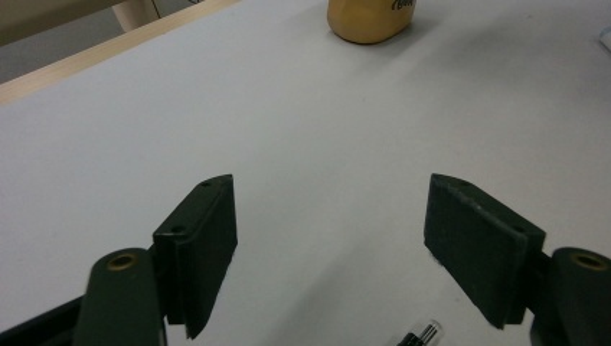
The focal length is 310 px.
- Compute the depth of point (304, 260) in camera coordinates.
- ~15.7 cm.
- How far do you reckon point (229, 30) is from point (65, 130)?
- ~18.2 cm.
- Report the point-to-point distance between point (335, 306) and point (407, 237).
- ~5.1 cm.
